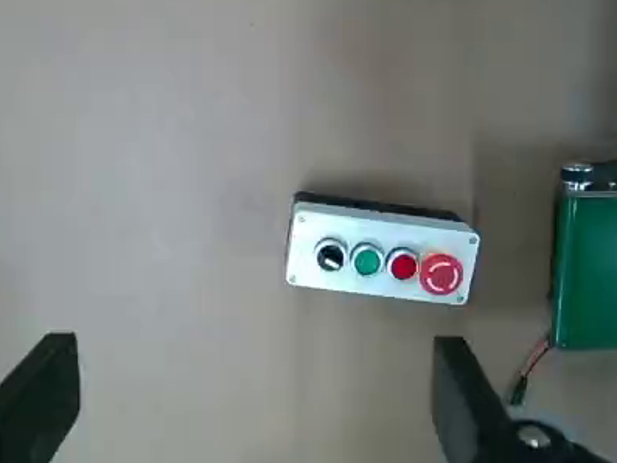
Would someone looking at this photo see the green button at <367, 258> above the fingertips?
Yes.

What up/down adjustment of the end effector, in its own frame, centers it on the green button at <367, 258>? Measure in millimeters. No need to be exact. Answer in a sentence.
Move 95 millimeters down.

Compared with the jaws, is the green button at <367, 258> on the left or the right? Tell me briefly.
Going by the photo, right.

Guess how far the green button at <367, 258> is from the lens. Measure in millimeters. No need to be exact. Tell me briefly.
Looks like 539 millimeters.

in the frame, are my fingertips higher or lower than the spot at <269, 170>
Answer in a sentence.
The fingertips are lower in the frame.

